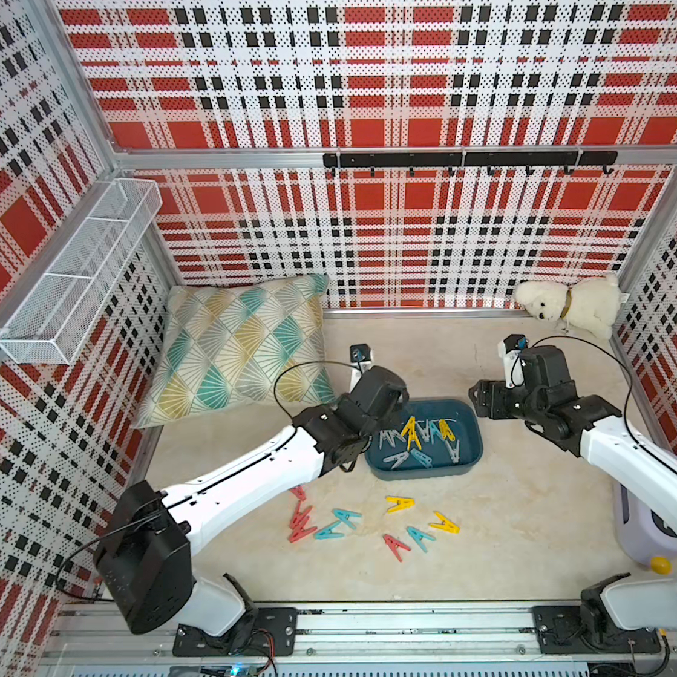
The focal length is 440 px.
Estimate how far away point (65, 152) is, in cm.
80.1
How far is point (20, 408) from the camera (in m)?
0.696
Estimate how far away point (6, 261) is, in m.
0.674
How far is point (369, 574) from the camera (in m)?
0.817
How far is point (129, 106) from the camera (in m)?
0.850
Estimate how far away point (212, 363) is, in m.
0.932
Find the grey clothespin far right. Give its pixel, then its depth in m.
(455, 452), 0.953 m
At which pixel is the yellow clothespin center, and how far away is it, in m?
(401, 503), 0.887 m
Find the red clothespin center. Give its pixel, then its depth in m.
(394, 546), 0.844 m
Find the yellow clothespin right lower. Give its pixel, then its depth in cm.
(444, 523), 86.8 cm
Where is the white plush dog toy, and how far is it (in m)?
(593, 305), 1.158 m
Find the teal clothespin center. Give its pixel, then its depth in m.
(420, 536), 0.849 m
